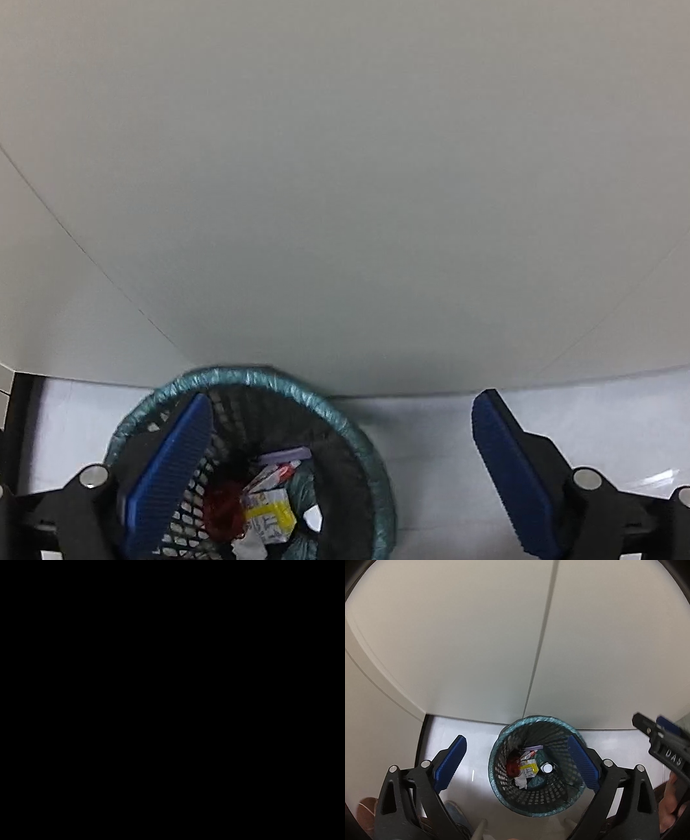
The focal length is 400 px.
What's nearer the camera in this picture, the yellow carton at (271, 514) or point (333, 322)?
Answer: Point (333, 322)
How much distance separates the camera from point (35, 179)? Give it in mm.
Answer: 161 mm
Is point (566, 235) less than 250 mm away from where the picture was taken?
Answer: Yes
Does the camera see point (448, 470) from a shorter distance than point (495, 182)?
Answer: No
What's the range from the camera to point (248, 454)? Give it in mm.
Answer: 502 mm
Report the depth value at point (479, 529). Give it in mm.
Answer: 479 mm
